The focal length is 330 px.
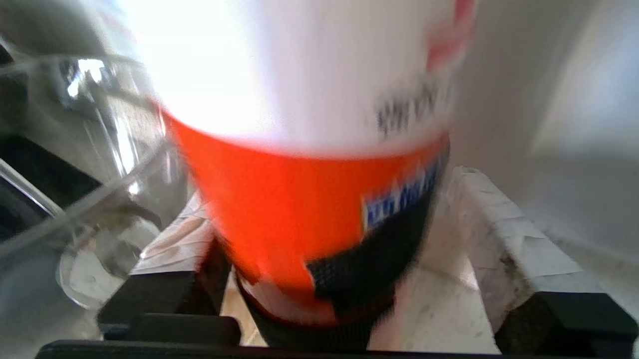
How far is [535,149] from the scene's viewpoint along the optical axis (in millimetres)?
153

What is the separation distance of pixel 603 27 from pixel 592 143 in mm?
48

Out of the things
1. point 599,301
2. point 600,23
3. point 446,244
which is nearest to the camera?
point 599,301

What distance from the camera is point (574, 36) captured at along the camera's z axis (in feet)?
0.393

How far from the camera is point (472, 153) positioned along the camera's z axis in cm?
17.3

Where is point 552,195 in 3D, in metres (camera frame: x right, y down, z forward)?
(0.116, 0.006, 0.161)

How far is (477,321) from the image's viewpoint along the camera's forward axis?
168mm

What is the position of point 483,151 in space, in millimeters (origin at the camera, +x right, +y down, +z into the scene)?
(85, -17, 169)

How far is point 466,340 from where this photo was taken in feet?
0.529

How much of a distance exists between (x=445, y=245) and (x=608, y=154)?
0.095 m

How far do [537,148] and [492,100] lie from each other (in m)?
0.032

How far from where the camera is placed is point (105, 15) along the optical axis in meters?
0.245

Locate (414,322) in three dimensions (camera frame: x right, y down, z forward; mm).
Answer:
(49, 73, 170)

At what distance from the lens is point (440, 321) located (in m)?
0.169

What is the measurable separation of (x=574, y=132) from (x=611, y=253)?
6.8cm

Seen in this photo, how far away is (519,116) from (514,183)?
3.8 centimetres

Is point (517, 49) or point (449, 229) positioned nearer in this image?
point (517, 49)

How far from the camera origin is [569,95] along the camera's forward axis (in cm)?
13.2

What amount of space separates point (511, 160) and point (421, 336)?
10.0cm

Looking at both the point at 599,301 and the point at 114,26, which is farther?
the point at 114,26

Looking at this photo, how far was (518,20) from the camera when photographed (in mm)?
126

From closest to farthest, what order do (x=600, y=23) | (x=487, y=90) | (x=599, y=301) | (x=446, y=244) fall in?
(x=599, y=301) < (x=600, y=23) < (x=487, y=90) < (x=446, y=244)
